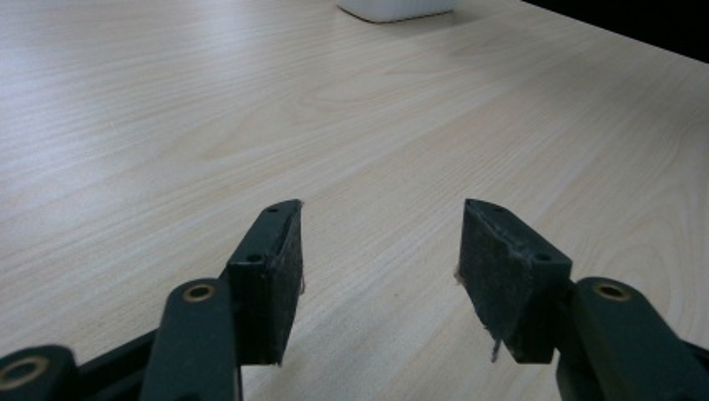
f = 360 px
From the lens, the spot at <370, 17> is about 35.4 centimeters away.
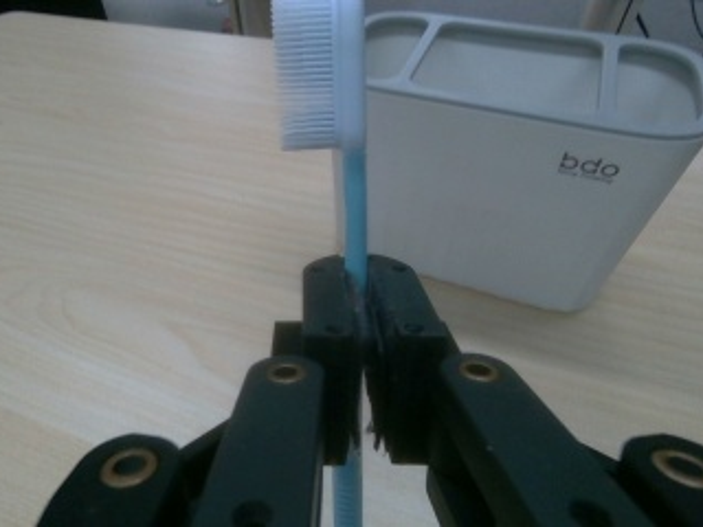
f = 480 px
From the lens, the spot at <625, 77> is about 22.4 centimeters away.
